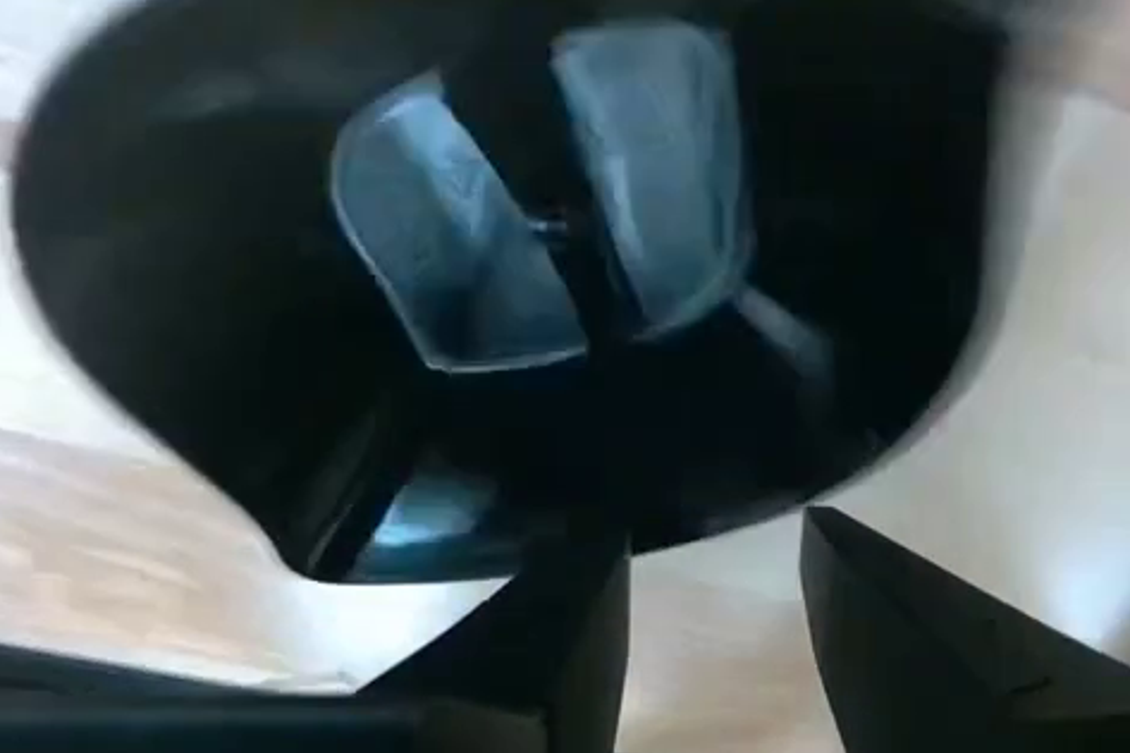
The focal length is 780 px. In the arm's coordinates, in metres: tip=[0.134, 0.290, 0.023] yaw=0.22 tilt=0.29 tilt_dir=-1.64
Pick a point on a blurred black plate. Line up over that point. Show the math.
Blurred black plate: at (526, 283)
Going straight down, the gripper lands at: (718, 455)
Gap right in the image ≈ -0.028 m
Gap up in the image ≈ 0.030 m
Image right, in the arm's axes = (cos(yaw), sin(yaw)) = (cos(0.22), sin(0.22)) = (0.976, 0.218)
Image up, in the arm's axes = (-sin(yaw), cos(yaw)) = (-0.218, 0.976)
Move = gap right · image right + gap up · image up = -0.028 · (0.976, 0.218) + 0.030 · (-0.218, 0.976) = (-0.034, 0.023) m
Goal = tip + move = (0.134, 0.290) + (-0.034, 0.023) = (0.100, 0.313) m
Length of the move = √((-0.034)² + 0.023²) = 0.041 m
Lined up before the move (within 0.02 m)? 0.041 ≥ 0.02, so no
